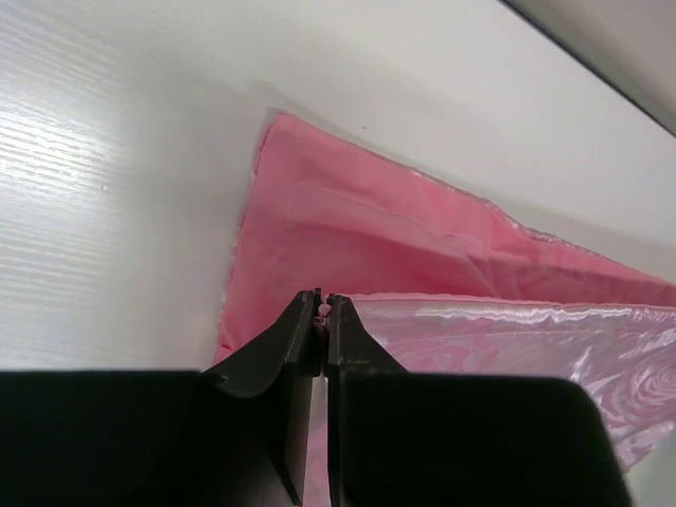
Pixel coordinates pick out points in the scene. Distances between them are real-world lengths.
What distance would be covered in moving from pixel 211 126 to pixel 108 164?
2.08 inches

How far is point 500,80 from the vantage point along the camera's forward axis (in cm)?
27.7

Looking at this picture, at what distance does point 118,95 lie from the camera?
0.629 feet

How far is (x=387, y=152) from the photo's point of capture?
25.7 centimetres

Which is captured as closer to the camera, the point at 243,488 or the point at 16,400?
the point at 16,400

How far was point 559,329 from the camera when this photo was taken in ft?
1.127

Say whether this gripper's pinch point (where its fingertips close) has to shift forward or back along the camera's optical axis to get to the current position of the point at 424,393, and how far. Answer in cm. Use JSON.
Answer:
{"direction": "back", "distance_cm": 11.6}

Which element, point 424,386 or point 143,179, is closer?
point 424,386

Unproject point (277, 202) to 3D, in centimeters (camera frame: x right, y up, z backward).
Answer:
(-3.4, 3.1, -23.6)

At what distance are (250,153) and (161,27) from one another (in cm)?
7.0

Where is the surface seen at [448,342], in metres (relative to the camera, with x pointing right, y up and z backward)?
(0.080, -0.062, -0.300)

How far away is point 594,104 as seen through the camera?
31.9cm

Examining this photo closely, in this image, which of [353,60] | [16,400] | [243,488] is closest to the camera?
[16,400]

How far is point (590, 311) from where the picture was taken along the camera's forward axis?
0.349 meters

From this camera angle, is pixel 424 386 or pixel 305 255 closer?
pixel 424 386

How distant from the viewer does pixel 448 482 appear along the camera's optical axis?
0.097 feet

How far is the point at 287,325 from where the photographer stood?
10.9cm

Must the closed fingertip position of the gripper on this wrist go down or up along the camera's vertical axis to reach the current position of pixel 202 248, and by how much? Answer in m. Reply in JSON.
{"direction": "up", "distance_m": 0.021}

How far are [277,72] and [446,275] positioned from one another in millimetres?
169

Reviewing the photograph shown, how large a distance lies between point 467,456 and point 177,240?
21.4 centimetres

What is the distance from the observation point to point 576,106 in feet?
1.024

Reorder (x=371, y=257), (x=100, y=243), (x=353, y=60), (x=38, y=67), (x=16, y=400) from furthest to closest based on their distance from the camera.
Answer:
(x=371, y=257), (x=353, y=60), (x=100, y=243), (x=38, y=67), (x=16, y=400)

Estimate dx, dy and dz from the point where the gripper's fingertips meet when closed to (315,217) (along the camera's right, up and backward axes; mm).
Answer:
(-7, 40, -96)

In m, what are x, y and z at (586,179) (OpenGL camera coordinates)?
(0.205, 0.065, -0.340)

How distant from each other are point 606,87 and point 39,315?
0.409 metres

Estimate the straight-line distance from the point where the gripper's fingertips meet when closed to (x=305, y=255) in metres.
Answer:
0.102
